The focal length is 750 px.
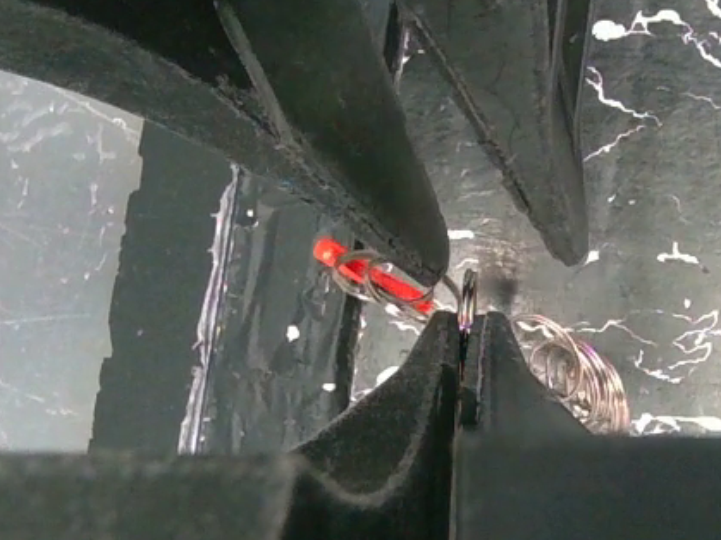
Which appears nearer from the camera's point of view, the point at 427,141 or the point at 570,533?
the point at 570,533

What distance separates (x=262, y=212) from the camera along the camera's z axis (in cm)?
36.1

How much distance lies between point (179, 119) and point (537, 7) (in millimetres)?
57

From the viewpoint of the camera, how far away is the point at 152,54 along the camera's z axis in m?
0.102

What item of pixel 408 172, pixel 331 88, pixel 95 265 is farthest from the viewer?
pixel 95 265

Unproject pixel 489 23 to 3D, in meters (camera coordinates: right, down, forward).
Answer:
(0.017, -0.033, 0.096)

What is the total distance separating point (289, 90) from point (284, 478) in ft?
0.308

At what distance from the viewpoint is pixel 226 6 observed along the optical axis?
0.370 ft

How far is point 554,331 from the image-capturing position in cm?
30.3

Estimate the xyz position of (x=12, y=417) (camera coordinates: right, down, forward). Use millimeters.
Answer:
(-167, 72, 407)

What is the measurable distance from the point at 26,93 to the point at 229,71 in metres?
0.344

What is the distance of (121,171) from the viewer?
0.390m

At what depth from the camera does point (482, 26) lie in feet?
0.319

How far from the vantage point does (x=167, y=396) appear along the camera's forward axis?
14.69 inches

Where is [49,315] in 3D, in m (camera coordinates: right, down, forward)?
(-0.149, 0.022, 0.403)

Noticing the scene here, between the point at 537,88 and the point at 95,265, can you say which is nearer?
the point at 537,88

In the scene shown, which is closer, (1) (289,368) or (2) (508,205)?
(2) (508,205)

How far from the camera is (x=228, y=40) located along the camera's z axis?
0.370 ft

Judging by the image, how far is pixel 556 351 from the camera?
0.987 ft

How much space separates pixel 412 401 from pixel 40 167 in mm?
361

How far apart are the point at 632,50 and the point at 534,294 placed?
112 mm

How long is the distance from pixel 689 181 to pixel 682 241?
2.5cm

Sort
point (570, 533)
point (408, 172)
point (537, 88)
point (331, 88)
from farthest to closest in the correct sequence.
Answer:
point (408, 172) → point (331, 88) → point (537, 88) → point (570, 533)
